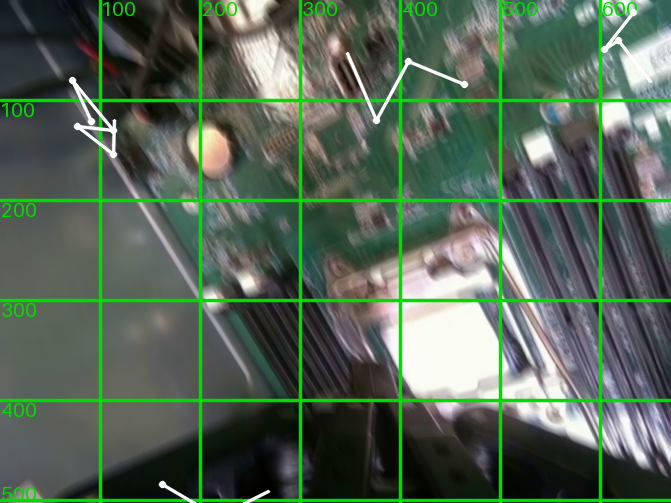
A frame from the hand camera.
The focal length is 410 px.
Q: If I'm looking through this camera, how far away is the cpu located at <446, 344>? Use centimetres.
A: 16.3 cm
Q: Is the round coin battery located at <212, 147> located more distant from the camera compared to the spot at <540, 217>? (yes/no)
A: Yes
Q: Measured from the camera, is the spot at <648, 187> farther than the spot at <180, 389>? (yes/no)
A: No
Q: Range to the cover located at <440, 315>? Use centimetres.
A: 15.9 cm
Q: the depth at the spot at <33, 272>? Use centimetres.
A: 13.2 cm
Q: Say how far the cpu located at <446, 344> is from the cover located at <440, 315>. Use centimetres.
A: 1.3 cm
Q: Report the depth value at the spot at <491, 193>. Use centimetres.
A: 14.5 cm
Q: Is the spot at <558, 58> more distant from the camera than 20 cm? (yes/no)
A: No
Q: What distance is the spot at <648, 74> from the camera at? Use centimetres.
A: 12.1 cm
